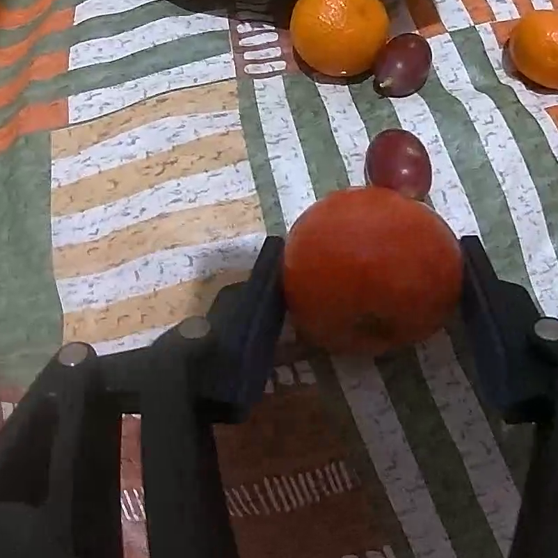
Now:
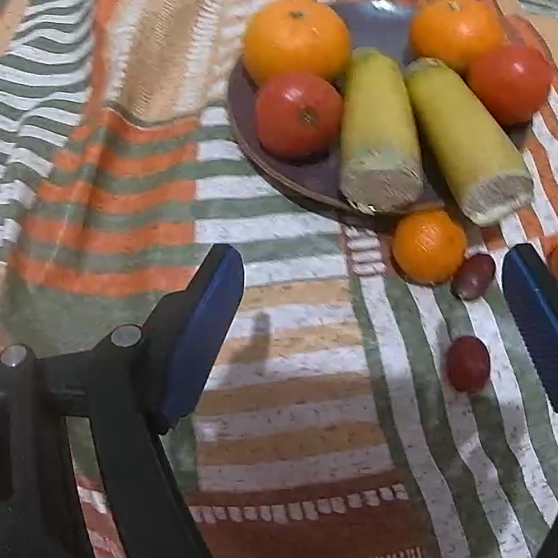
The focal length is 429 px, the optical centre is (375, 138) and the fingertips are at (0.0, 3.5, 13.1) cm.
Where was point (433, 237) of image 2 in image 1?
[337, 7]
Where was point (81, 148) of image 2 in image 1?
out of view
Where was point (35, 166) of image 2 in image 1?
out of view
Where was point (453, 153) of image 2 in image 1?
out of view
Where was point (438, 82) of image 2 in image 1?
out of view
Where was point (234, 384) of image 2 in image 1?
[100, 232]
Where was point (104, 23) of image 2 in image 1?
out of view
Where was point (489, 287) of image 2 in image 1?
[425, 80]
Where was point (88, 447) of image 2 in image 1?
out of view
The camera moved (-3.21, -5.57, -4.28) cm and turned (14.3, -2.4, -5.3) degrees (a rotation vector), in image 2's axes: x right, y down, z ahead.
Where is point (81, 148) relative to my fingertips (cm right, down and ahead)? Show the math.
In image 1: out of view, so can't triangulate
Estimated depth ≈ 21.1 cm
Right of the camera ≈ -17.5 cm
Down from the camera ≈ 0.6 cm
Offset = (right, down, depth) - fingertips = (-17.5, 0.6, 21.1) - (0.0, 3.5, 13.1) = (-17.5, -2.9, 8.0) cm
Is that point where the fingertips would close? no
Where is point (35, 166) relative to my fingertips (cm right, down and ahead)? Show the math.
In image 1: out of view, so can't triangulate
Estimated depth ≈ 19.2 cm
Right of the camera ≈ -19.9 cm
Down from the camera ≈ 1.7 cm
Offset = (right, down, depth) - fingertips = (-19.9, 1.7, 19.2) - (0.0, 3.5, 13.1) = (-19.9, -1.8, 6.1) cm
Is that point where the fingertips would close? no
